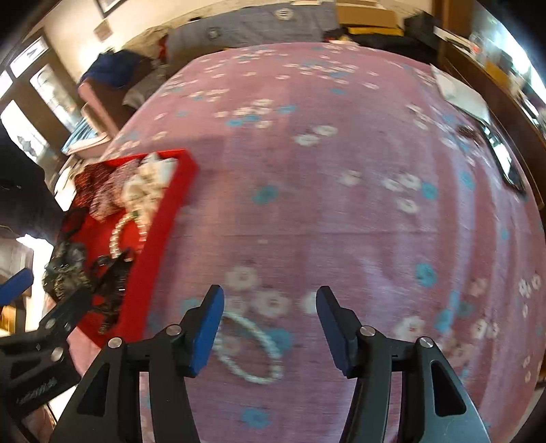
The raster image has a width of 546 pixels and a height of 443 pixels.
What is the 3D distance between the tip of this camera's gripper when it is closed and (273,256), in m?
0.056

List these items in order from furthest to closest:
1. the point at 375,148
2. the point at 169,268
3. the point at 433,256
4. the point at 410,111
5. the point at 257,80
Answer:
the point at 257,80 → the point at 410,111 → the point at 375,148 → the point at 169,268 → the point at 433,256

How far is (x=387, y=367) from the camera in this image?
0.172 ft

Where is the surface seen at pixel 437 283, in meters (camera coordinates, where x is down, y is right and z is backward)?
(0.045, 0.156, -0.144)

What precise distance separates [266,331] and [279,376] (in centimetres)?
4.1

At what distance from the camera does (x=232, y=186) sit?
22.2cm

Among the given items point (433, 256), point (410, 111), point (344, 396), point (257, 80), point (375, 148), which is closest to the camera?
point (344, 396)

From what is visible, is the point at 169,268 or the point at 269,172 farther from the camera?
the point at 269,172

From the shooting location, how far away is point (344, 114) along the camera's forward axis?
0.248 meters

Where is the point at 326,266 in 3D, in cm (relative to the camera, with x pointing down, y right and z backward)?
(2.7, 4.8, -17.1)

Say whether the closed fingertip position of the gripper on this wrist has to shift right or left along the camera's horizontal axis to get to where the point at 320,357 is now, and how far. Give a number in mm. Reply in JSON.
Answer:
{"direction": "right", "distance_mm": 39}

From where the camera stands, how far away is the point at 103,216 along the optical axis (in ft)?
0.710

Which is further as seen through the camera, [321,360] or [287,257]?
[287,257]

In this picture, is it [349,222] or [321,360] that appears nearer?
[321,360]

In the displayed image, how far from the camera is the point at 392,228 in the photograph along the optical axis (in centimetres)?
17.4

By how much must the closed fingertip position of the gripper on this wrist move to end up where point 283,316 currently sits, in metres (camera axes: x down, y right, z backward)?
(0.029, 0.010, -0.032)

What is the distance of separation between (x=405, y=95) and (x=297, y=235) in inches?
13.60

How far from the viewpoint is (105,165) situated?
0.253 metres

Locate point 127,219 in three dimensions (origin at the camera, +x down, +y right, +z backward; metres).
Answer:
(-0.019, -0.181, -0.222)

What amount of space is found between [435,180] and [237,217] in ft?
0.768

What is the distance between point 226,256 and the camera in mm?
190

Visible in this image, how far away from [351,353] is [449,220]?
7.86 inches

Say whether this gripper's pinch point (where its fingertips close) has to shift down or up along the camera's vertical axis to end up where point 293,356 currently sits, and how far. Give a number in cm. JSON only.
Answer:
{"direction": "down", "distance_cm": 6.0}

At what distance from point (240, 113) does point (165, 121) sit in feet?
0.521

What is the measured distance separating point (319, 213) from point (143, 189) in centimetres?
19.7

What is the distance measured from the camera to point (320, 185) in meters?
0.205

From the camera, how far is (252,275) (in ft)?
0.587
